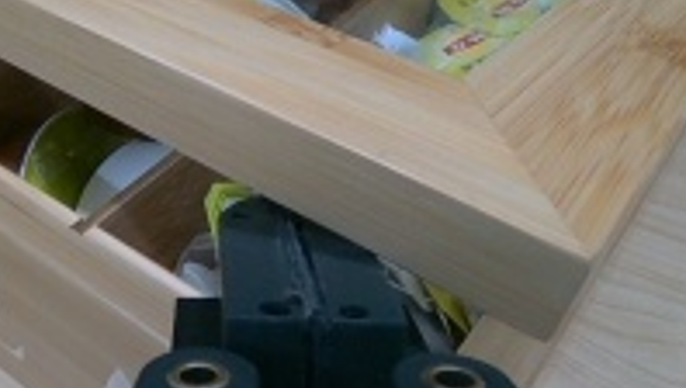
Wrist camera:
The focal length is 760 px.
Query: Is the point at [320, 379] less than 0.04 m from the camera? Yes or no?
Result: No
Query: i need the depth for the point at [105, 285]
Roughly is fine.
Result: 0.13 m
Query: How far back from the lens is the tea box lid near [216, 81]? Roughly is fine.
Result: 0.10 m
